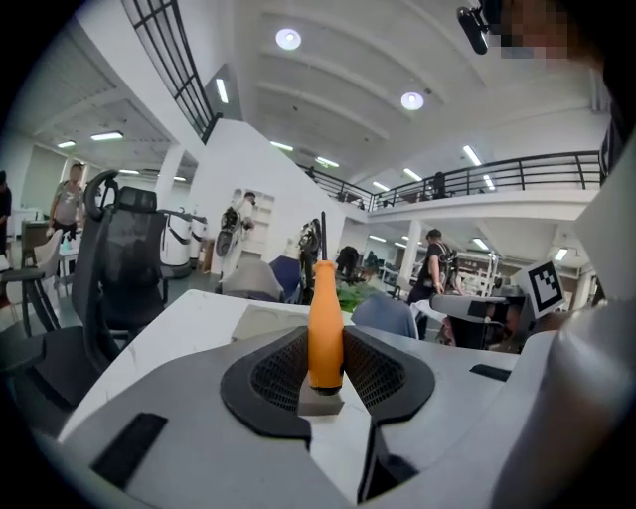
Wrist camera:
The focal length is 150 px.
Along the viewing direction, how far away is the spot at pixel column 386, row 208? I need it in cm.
It's 487.5 centimetres away.
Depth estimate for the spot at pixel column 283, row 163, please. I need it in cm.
Somewhere near 320.0 centimetres.
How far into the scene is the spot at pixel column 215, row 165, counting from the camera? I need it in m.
Looks like 2.669 metres.
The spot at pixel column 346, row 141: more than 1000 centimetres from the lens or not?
no
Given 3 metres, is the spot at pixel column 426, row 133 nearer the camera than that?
no
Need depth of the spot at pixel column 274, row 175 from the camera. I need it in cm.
That's 314.0 centimetres.
